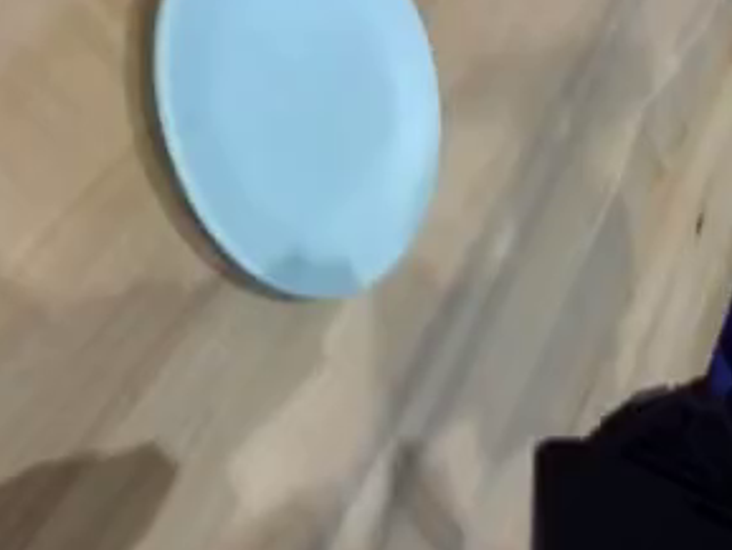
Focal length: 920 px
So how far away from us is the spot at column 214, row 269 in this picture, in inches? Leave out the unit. 10.4
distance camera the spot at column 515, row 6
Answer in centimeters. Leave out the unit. 38.0
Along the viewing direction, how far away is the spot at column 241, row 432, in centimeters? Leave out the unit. 27.1
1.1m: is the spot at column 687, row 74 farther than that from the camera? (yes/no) No.
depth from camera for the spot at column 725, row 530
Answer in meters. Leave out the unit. 0.136
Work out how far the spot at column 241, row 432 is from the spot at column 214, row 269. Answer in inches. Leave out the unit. 1.9
